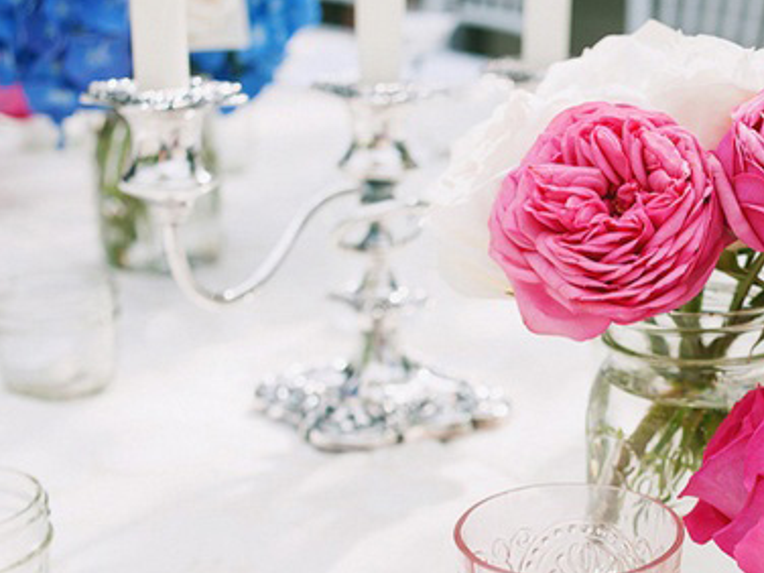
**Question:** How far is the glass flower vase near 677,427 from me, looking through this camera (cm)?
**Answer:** The camera is 82.3 cm from the glass flower vase near 677,427.

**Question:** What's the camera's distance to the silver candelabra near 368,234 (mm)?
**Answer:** Around 1048 mm.

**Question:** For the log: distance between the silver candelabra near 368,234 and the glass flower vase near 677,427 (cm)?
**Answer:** That's roughly 28.6 cm.

